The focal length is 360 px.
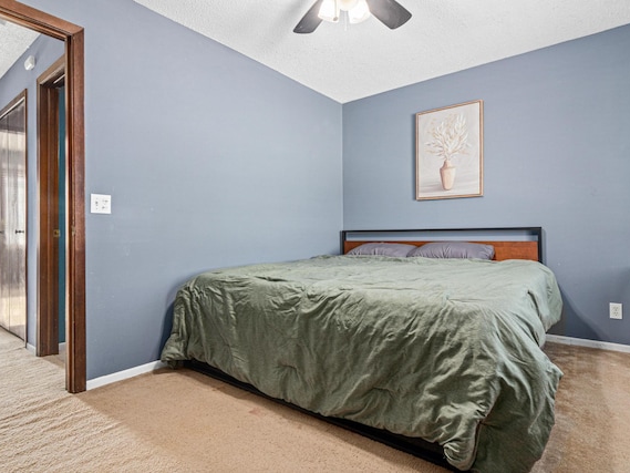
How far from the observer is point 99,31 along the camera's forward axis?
205 centimetres

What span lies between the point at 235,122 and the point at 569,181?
268 cm

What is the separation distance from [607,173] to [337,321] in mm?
2524

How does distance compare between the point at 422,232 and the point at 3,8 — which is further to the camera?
the point at 422,232

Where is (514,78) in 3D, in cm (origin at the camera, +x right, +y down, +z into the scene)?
(169, -134, 307)

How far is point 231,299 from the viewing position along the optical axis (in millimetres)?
2002

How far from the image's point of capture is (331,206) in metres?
3.96

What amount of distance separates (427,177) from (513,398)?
2646 mm

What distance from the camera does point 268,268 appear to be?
2.45 m

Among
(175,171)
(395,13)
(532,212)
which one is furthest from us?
(532,212)

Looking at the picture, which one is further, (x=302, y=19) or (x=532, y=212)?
(x=532, y=212)

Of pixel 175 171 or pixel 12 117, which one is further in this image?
pixel 12 117

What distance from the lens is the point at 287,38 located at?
2.71m

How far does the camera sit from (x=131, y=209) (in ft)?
7.18

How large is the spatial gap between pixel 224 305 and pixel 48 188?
1704 mm

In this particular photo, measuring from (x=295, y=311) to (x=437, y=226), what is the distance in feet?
7.29

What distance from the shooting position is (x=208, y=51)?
8.78ft

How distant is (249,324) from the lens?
189 centimetres

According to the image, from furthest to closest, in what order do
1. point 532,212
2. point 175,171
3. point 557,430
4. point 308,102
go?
point 308,102
point 532,212
point 175,171
point 557,430

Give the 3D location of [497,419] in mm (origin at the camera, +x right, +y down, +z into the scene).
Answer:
(578, 579, 1147)

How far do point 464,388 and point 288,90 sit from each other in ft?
9.87

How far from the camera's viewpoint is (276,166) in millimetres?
3250

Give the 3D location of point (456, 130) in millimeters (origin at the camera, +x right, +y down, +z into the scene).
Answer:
(1306, -981, 3334)
